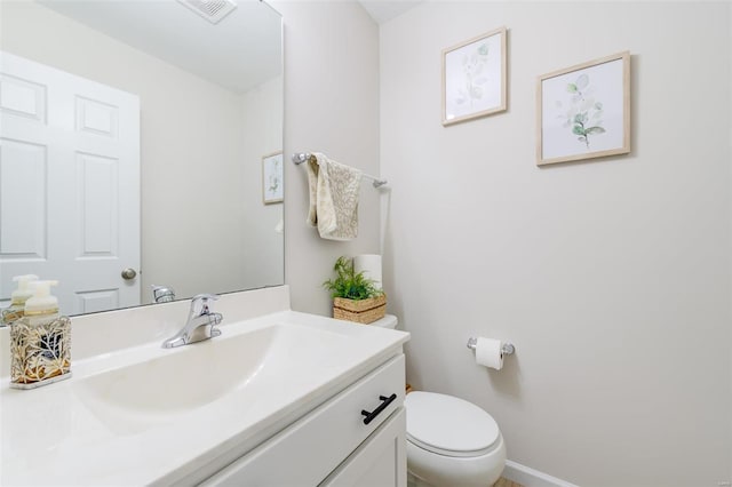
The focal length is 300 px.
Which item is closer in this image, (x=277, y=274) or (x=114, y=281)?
(x=114, y=281)

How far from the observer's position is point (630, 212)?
3.49 ft

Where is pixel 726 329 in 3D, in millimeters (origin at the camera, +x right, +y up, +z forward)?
(1135, -272, 940)

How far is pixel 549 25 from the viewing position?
1.19m

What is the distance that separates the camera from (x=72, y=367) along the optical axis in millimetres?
592

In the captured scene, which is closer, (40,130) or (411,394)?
(40,130)

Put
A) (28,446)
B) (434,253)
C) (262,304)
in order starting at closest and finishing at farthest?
1. (28,446)
2. (262,304)
3. (434,253)

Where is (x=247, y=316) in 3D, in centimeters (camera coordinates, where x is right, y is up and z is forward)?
(-38, -23, 96)

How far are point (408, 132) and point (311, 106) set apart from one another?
0.55m

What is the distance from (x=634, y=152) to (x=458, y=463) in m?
1.20

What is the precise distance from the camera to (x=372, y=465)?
25.5 inches

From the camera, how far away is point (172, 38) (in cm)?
82

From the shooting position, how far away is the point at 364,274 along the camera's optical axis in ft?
4.50

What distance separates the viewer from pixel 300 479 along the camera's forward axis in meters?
0.48

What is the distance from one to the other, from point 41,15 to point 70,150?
28cm

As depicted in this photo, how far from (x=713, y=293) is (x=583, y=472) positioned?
798 mm

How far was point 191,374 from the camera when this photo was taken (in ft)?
2.23

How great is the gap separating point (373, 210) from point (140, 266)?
3.54 feet

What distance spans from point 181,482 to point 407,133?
155 centimetres

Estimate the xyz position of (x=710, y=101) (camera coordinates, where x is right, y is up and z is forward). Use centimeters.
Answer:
(110, 45, 95)

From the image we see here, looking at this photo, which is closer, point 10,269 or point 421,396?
point 10,269

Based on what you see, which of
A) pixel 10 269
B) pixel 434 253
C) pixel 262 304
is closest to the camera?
pixel 10 269

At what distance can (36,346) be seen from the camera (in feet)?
1.68
